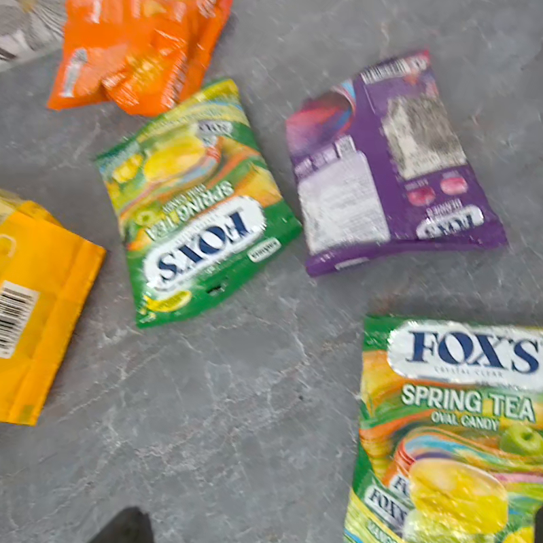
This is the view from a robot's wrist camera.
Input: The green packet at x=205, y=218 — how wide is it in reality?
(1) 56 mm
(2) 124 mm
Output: (2)
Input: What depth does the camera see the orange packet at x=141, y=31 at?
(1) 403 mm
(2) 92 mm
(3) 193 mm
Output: (1)
